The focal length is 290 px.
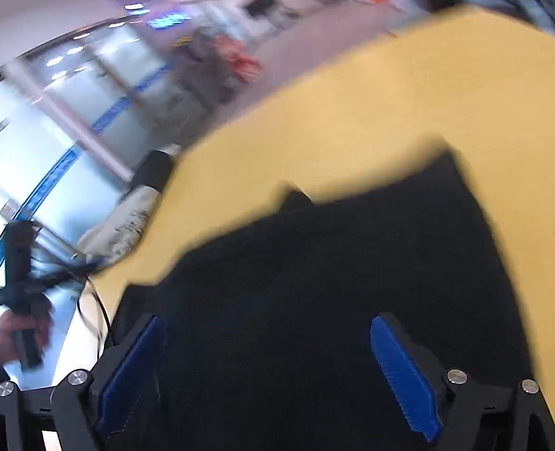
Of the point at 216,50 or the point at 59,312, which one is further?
the point at 216,50

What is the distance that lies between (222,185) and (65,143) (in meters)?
2.59

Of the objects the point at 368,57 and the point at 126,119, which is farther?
the point at 126,119

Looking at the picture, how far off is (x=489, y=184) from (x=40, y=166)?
289.8 centimetres

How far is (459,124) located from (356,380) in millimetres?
347

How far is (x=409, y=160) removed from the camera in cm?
34.6

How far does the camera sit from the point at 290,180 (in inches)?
18.89

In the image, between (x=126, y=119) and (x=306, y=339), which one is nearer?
(x=306, y=339)

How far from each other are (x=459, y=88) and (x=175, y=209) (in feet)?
2.22

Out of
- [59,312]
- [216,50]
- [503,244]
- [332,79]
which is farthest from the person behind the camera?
[216,50]

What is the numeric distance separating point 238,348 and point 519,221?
30.1cm

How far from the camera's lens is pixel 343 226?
0.30 meters

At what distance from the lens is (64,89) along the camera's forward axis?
2.35 metres

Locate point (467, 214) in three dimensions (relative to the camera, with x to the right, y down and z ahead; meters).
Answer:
(0.174, -0.012, 0.227)

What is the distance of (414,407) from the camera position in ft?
0.24

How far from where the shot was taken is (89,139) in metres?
2.40

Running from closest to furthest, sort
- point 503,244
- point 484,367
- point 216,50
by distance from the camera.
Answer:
point 484,367, point 503,244, point 216,50

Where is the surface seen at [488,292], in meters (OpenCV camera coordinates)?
(0.160, 0.048, 0.174)

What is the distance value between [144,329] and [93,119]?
341.1cm

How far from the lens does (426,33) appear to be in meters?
0.55

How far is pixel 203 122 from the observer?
13.727 feet

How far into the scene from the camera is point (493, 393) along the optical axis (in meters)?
0.06

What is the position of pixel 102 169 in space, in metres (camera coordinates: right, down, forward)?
(-1.721, -0.572, 2.482)
